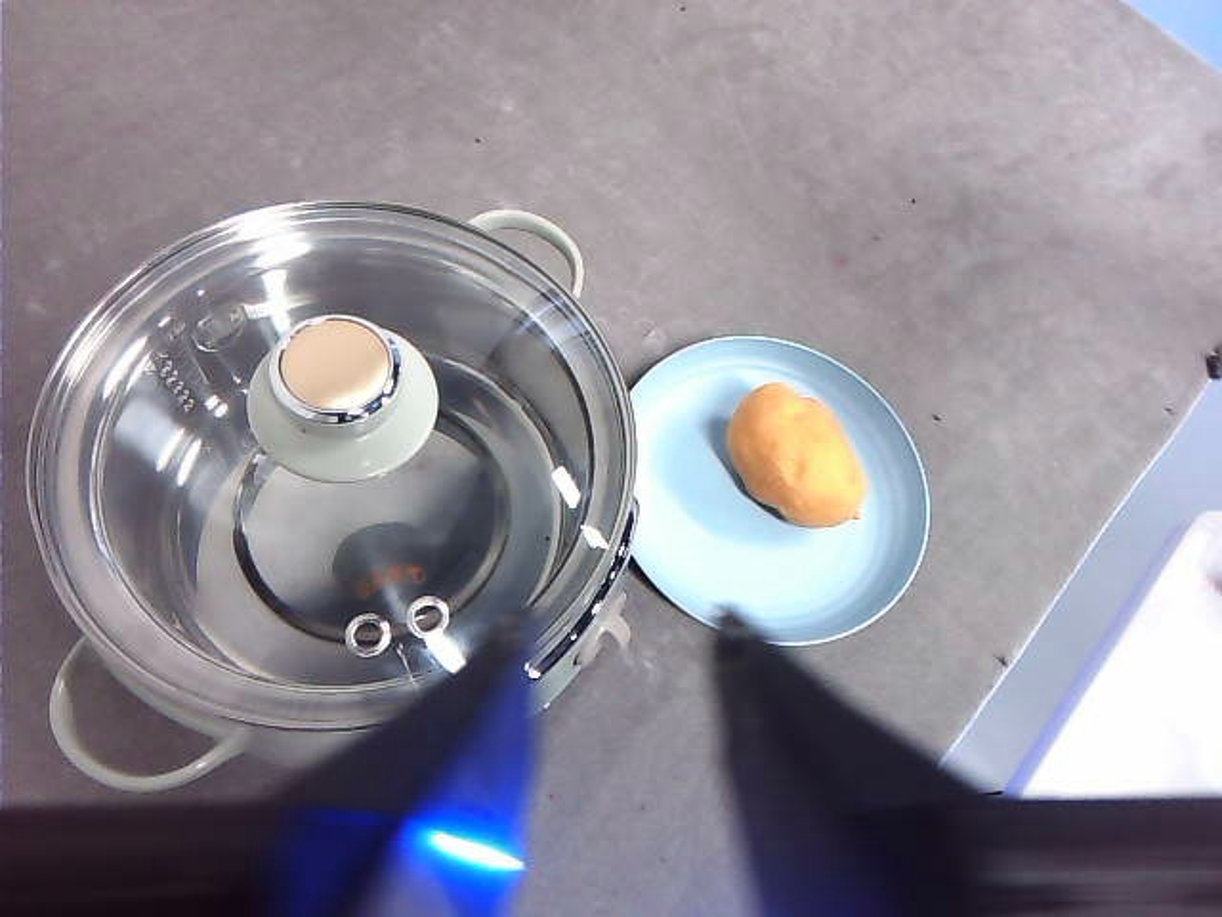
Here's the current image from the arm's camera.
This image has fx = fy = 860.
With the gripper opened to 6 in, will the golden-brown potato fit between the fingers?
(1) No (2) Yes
(2) Yes
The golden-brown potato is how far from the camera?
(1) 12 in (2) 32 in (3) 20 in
(3) 20 in
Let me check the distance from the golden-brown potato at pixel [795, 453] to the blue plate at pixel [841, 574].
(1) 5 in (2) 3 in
(2) 3 in
